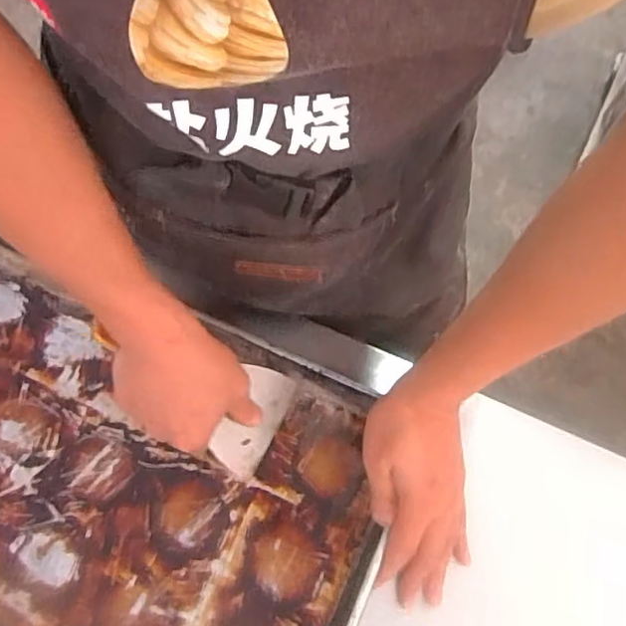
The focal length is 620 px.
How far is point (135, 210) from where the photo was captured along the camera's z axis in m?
0.431

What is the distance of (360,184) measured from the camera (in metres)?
0.405

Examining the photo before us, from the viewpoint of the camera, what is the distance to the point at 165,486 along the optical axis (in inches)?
21.85

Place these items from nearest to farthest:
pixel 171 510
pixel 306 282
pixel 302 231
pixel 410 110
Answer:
pixel 410 110
pixel 302 231
pixel 306 282
pixel 171 510

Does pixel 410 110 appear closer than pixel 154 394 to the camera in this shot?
Yes

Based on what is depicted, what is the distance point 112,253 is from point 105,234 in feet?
0.042

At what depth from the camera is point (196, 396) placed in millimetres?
460

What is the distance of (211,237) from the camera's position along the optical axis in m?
0.442

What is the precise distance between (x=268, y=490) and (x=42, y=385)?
0.238 meters

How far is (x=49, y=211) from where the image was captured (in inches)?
14.65

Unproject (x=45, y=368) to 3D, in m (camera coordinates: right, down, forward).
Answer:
(-0.261, 0.054, 0.587)

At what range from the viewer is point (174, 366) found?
440 millimetres

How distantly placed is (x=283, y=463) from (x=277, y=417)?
0.135 feet

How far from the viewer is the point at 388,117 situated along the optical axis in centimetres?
34.5

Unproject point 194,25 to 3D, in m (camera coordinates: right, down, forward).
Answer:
(-0.051, -0.120, 0.256)

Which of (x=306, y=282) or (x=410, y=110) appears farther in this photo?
(x=306, y=282)

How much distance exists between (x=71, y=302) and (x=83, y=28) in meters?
0.363

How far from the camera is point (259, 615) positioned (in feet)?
1.703

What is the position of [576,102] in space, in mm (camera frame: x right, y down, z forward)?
(682, -553, 1658)

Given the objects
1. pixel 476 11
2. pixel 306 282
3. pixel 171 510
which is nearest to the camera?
pixel 476 11

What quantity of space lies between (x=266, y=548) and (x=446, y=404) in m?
0.204
